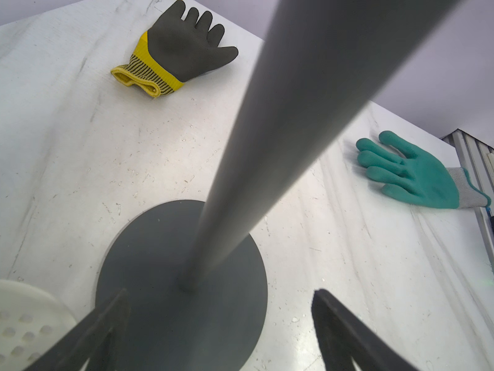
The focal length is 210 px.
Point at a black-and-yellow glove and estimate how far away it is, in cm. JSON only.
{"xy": [177, 52], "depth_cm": 29.7}
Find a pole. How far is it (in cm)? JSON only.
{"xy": [338, 45], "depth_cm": 3.7}
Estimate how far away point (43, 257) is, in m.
0.16
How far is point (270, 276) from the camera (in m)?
0.20
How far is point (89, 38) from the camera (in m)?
0.30
